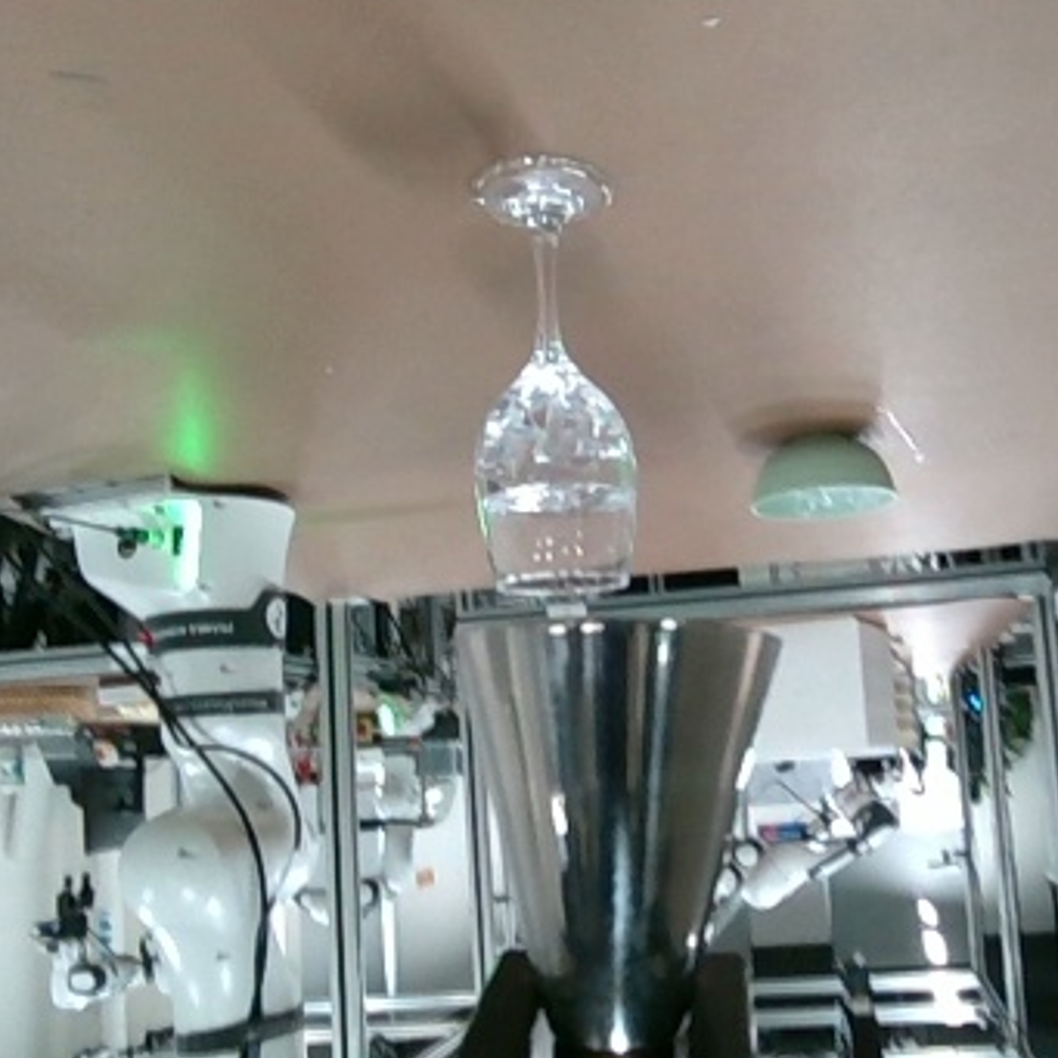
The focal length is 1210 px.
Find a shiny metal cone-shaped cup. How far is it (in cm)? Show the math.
Location: (609, 724)
Edges: (609, 1050), (617, 622)
Apparent span = sqrt((617 - 609)^2 + (1050 - 622)^2) = 428 px
Actual span: about 4.9 cm
Distance = focal length * actual span / apparent span = 1210 * 4.9 / 428 = 13.9 cm
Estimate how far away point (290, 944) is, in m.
1.054
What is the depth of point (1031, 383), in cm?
97.6
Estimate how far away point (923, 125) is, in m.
0.552
